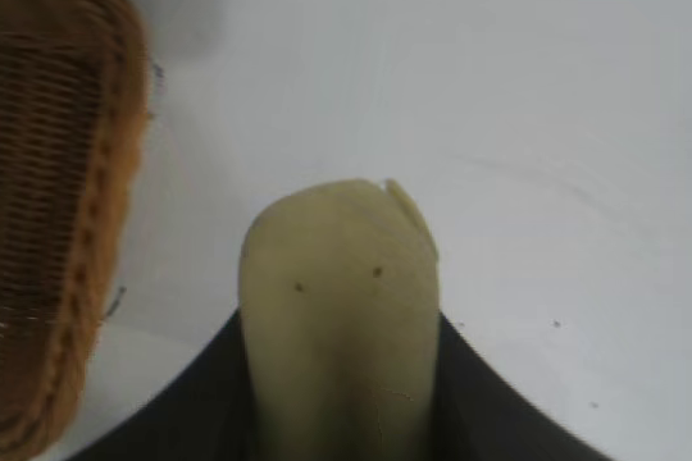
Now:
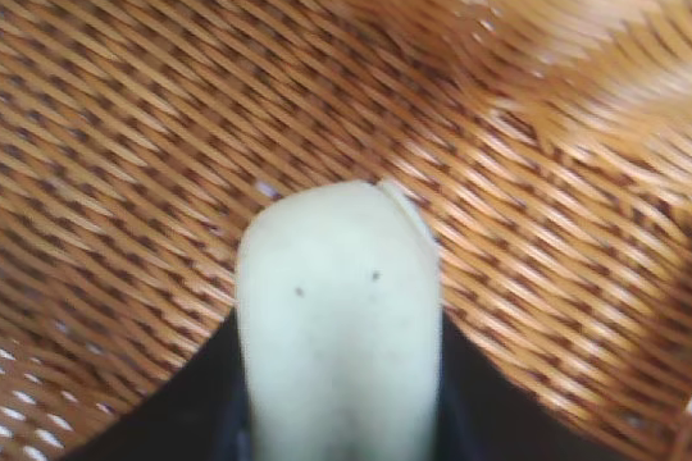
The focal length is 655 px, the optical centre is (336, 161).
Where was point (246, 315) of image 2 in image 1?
moved
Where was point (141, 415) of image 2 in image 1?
on the gripper
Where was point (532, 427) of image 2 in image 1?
on the gripper
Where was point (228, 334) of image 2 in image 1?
on the gripper
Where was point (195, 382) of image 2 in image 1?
on the gripper
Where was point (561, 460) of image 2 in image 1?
on the gripper
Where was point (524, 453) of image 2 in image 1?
on the gripper
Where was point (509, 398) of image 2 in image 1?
on the gripper
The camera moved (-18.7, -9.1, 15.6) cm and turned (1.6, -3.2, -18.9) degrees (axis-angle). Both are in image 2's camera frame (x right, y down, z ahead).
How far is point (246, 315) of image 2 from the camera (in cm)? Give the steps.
In image 1: it moved, so can't triangulate
Depth by eye ≈ 9.0 cm
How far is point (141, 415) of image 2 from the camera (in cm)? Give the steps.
In image 1: it moves with the camera, so can't triangulate
Depth by eye ≈ 7.6 cm
